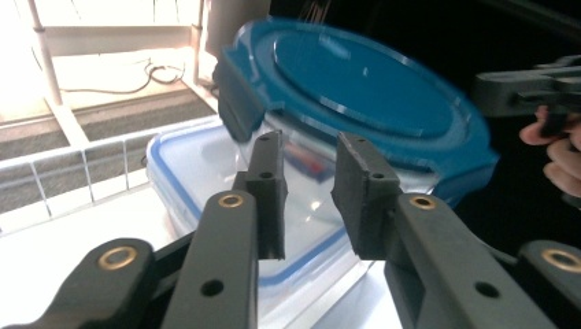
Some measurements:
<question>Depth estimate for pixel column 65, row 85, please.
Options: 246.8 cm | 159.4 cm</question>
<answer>159.4 cm</answer>
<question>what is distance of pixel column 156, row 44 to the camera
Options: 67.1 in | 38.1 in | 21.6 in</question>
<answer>67.1 in</answer>
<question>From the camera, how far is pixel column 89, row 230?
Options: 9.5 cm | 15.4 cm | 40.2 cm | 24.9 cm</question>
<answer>40.2 cm</answer>
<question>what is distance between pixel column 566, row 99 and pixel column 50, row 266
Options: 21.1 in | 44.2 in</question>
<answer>21.1 in</answer>
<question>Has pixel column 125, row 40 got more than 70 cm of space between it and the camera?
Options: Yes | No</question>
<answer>Yes</answer>
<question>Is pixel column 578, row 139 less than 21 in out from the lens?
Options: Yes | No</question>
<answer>Yes</answer>
